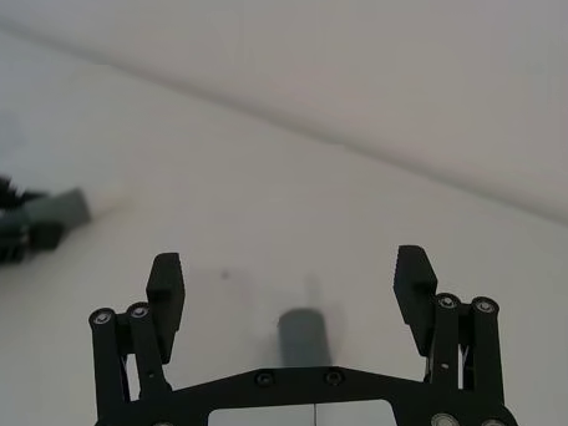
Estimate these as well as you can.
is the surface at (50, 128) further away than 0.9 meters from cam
Nope
